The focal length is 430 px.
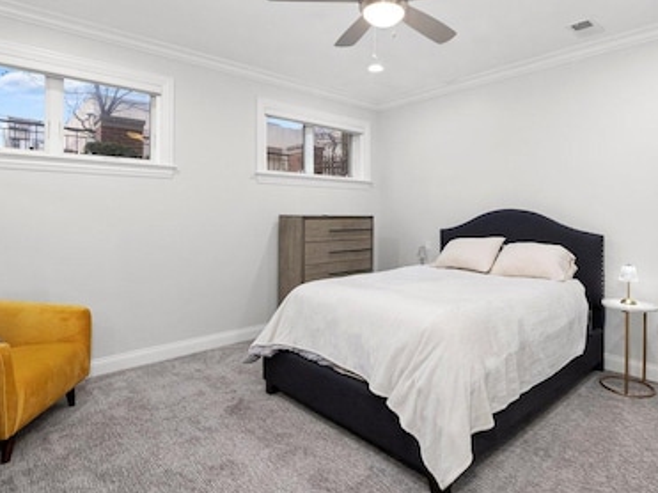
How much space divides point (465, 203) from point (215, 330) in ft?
9.03

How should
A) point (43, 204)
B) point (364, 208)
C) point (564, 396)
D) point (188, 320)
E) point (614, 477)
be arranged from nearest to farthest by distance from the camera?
point (614, 477), point (564, 396), point (43, 204), point (188, 320), point (364, 208)

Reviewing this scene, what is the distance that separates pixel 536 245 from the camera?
339 centimetres

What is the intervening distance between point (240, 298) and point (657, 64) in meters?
4.07

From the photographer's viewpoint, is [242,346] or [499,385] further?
[242,346]

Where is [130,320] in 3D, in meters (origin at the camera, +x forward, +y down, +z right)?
(3.75, 0.57, -1.55)

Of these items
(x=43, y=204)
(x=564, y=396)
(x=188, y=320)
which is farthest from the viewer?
(x=188, y=320)

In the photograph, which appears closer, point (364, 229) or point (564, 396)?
point (564, 396)

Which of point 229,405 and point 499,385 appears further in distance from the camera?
point 229,405

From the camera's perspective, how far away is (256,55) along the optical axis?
387cm

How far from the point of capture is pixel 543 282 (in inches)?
117

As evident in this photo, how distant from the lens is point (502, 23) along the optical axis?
2946 mm

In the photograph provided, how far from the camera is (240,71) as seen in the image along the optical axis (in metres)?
4.13

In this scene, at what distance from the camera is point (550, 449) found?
2.21 m

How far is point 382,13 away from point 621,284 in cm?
275

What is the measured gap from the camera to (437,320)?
2043mm

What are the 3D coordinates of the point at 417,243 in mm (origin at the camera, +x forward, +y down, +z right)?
(4895, -43, 1076)

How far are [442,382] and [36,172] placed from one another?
3147 millimetres

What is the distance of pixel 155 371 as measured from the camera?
366 cm

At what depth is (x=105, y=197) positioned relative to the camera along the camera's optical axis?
3.60 meters

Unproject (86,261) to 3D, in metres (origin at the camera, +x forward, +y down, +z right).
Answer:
(3.54, 0.10, -1.78)

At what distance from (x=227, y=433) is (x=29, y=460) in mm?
940

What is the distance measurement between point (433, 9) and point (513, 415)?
8.65ft
